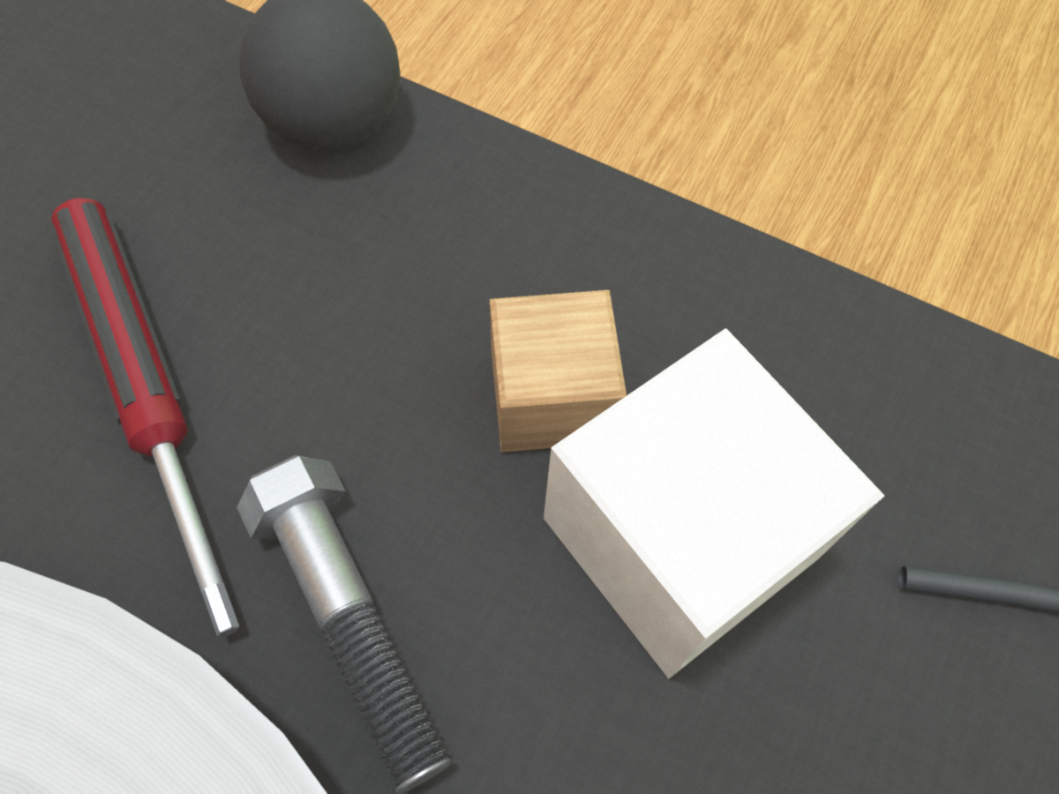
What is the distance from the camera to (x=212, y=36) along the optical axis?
27.2 cm

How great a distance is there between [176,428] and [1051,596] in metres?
0.191

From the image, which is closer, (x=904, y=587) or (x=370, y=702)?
(x=370, y=702)

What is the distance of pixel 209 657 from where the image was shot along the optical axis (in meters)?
0.197

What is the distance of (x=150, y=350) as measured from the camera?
0.708 feet

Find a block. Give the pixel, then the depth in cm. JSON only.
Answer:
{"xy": [701, 498], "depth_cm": 16.9}

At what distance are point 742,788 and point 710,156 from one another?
1.115m

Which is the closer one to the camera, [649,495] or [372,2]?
[649,495]

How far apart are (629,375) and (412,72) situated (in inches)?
44.84

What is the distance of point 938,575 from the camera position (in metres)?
0.202

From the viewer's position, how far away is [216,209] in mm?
246

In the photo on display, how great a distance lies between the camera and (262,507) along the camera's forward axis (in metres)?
0.191

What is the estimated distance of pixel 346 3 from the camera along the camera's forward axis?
0.227 metres

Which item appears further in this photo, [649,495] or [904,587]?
[904,587]

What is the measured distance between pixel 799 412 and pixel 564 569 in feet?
0.205

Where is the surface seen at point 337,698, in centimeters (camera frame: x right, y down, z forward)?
(-3.9, 6.1, 19.4)

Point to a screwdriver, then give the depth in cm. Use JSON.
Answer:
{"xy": [135, 374], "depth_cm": 21.0}

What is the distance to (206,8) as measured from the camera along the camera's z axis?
27.7 centimetres

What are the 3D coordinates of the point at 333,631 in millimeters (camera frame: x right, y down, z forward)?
(-39, 46, 187)
